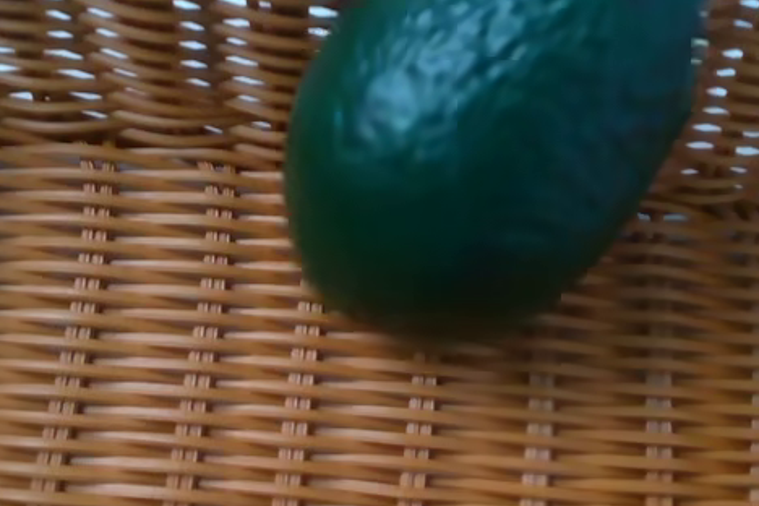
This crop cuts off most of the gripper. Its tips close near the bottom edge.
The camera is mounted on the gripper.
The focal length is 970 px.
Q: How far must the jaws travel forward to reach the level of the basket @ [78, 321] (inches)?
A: 3.8 in
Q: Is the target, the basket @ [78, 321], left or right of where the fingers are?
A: Left
